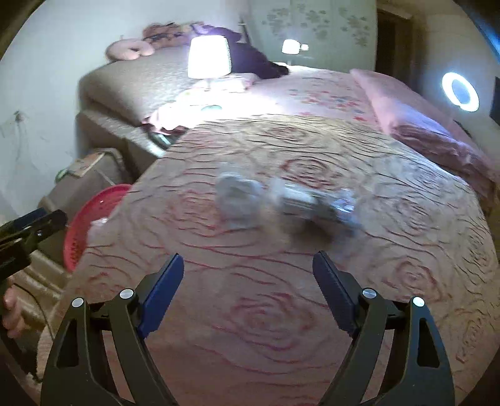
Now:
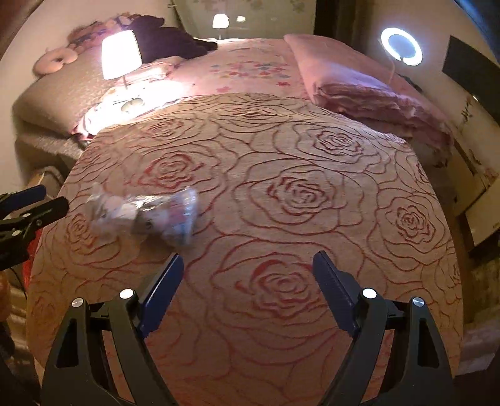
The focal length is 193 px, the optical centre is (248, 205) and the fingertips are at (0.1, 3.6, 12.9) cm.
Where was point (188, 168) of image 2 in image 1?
[326, 174]
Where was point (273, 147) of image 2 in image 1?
[389, 172]
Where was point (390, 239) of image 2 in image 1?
[467, 258]
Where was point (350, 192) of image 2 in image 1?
[441, 219]
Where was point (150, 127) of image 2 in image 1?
[270, 129]
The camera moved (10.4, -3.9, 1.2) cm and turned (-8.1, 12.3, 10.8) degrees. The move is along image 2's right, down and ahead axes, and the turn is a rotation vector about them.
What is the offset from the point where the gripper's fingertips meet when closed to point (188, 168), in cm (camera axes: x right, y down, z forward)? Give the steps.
Match in image 1: (326, 174)
Lens distortion: too large to triangulate
Depth ≈ 21.2 cm
Right of the camera ≈ -6.8 cm
Down from the camera ≈ -4.3 cm
From the fingertips = (right, down, depth) - fingertips = (-6.8, -4.3, 21.2) - (0.1, 3.6, 12.9) = (-6.9, -7.9, 8.3) cm
Would closing now pinch that exact spot? no
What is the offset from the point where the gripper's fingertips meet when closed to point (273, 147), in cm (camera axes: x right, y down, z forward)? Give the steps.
Match in image 1: (389, 172)
Lens distortion: too large to triangulate
Depth ≈ 23.1 cm
Right of the camera ≈ 3.1 cm
Down from the camera ≈ -7.3 cm
From the fingertips = (right, down, depth) - fingertips = (3.1, -7.3, 23.1) - (0.1, 3.6, 12.9) = (3.0, -10.9, 10.2) cm
Would closing now pinch that exact spot? no
